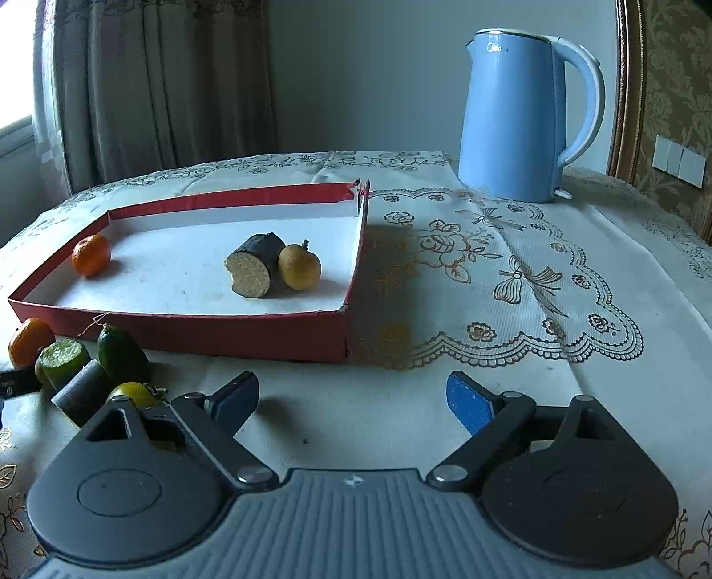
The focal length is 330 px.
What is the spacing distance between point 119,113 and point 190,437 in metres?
0.990

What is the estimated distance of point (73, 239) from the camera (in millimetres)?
264

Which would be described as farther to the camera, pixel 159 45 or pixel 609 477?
pixel 159 45

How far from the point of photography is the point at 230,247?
0.280 metres

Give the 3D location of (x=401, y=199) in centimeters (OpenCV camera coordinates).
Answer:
(5.6, -11.2, 37.1)

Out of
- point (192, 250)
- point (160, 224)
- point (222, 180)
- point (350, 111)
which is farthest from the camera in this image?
point (350, 111)

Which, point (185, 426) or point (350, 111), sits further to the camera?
point (350, 111)

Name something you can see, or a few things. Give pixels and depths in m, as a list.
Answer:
- blue electric kettle (521, 116): 0.325 m
- embroidered white tablecloth (512, 276): 0.232 m
- box (200, 330): 0.161 m

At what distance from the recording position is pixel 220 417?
96 millimetres

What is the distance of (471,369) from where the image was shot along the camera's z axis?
0.167 meters

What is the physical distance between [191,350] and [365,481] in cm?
15.2

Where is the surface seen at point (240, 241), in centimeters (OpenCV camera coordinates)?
(-10.2, -5.0, 28.9)

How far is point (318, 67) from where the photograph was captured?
3.283 feet

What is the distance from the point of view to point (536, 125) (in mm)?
324

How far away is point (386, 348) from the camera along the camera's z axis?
0.602 feet

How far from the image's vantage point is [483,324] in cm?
19.5

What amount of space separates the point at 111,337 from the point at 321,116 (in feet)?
3.892

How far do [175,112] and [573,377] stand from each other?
3.676ft
